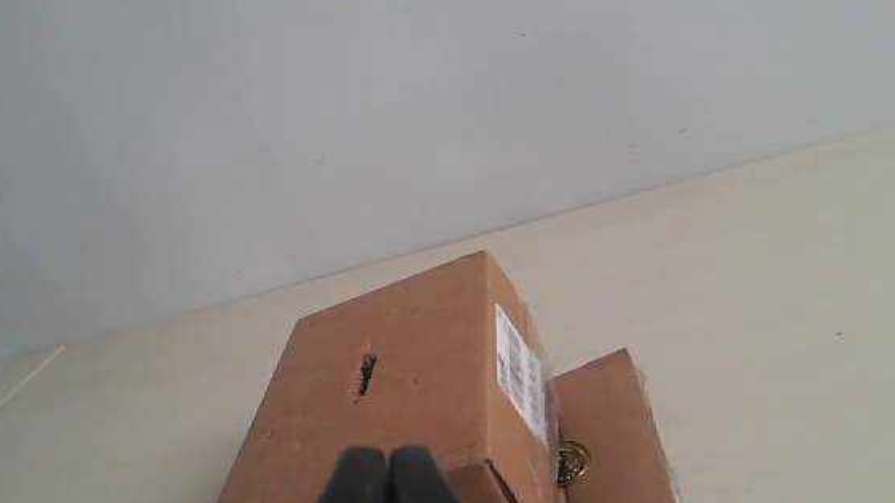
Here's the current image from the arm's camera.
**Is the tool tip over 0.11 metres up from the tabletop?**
Yes

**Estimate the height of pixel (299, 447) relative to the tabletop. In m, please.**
About 0.103 metres

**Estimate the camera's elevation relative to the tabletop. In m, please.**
About 0.291 metres

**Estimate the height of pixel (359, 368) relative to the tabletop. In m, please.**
About 0.102 metres

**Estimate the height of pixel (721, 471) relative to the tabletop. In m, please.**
About 0.000 metres

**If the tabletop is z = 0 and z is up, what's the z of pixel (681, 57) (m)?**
About 0.101 metres

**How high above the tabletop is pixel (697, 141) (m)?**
About 0.031 metres

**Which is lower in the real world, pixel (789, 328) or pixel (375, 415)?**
Pixel (789, 328)

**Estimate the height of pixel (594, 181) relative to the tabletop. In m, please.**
About 0.022 metres

